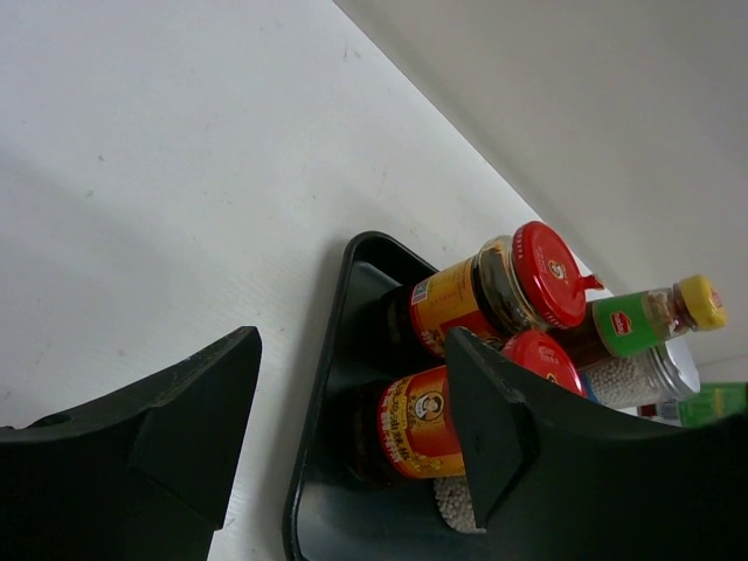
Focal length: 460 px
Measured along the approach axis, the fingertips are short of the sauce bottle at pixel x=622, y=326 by 8.1 centimeters.
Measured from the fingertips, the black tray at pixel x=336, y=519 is 16.5 centimeters away.
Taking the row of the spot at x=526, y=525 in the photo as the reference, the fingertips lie above it.
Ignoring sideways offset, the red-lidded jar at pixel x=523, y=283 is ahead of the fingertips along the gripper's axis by 7.7 centimeters.
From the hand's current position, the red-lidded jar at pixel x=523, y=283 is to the right.
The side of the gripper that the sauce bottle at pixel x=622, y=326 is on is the right.
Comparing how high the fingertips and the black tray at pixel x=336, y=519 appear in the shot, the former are higher.
